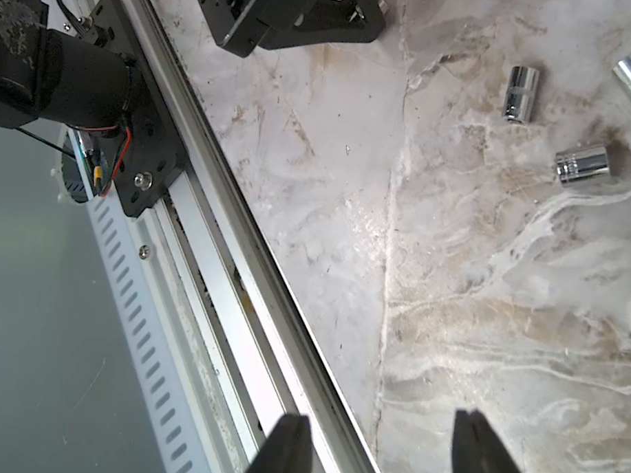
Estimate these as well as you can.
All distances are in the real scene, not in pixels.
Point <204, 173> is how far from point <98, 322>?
My estimate is 6 inches.

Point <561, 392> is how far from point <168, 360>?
My estimate is 10 inches.

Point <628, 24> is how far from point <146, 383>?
My estimate is 15 inches.

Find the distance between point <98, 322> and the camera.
Approximately 16 inches.

